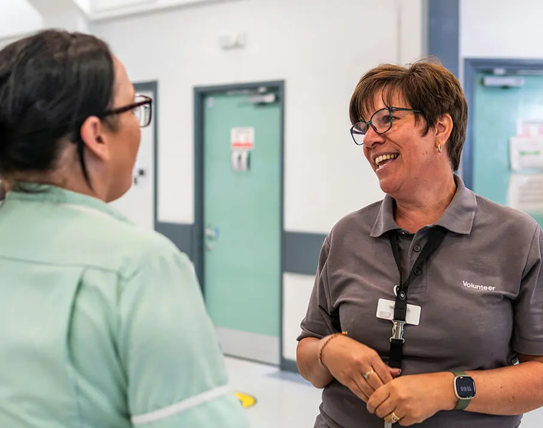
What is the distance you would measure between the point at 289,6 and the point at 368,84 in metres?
3.08

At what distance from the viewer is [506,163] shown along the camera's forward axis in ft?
13.2

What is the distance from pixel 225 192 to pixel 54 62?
4068mm

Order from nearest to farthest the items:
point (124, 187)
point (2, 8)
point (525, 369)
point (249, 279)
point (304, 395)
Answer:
point (124, 187)
point (525, 369)
point (304, 395)
point (249, 279)
point (2, 8)

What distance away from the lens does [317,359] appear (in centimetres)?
147

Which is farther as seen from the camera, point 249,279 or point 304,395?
point 249,279

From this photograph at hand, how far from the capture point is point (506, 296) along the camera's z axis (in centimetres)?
134

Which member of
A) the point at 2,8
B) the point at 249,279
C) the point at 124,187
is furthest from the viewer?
the point at 2,8

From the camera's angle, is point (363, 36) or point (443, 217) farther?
point (363, 36)

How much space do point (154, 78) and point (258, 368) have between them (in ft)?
9.03

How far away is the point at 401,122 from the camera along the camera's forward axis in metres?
1.47

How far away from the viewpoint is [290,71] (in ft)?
14.3

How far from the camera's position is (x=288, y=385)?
415cm

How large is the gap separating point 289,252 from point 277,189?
52 centimetres

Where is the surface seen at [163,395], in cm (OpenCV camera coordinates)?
(-14, 24, 74)

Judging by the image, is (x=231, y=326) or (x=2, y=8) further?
(x=2, y=8)

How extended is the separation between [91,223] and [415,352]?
0.87 m

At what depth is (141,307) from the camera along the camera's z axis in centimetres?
74

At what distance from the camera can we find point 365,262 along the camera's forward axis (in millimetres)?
1473

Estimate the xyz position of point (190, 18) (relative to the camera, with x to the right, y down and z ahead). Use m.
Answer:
(-0.70, -1.69, 4.93)

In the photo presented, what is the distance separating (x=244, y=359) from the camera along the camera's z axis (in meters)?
4.78

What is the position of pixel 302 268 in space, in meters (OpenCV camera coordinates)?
(0.24, 0.42, 4.31)

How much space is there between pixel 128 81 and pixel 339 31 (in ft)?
11.5
